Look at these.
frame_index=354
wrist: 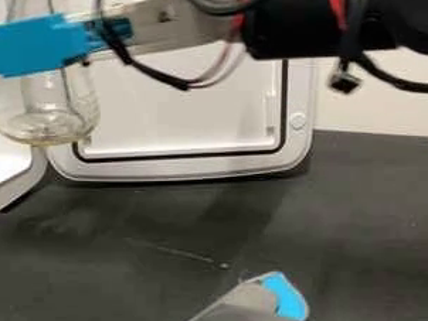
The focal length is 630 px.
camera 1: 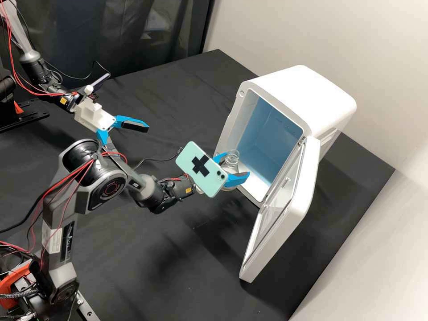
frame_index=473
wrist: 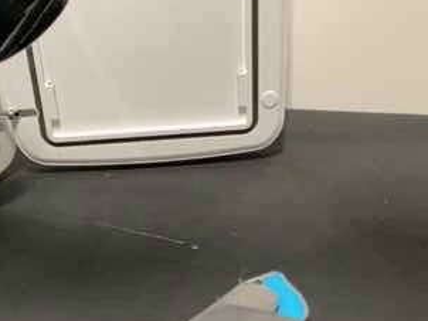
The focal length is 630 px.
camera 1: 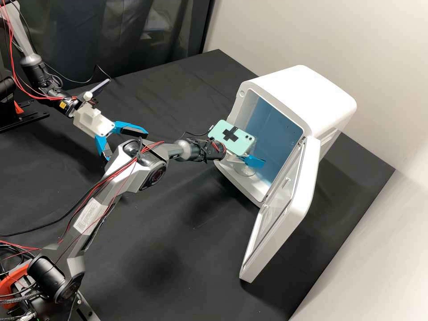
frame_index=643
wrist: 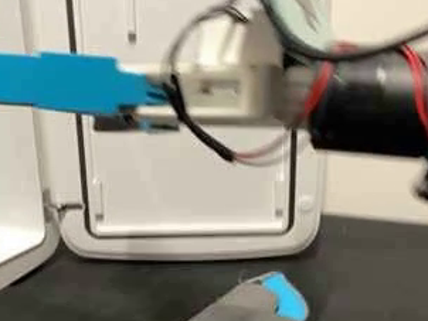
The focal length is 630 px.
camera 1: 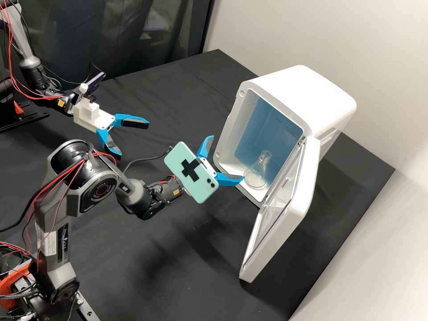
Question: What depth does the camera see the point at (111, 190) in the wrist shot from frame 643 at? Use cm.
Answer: About 63.5 centimeters.

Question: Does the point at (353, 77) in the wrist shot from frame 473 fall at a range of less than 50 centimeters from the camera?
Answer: No.

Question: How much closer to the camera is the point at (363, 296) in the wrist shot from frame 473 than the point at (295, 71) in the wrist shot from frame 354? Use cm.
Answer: 21.0 centimeters.

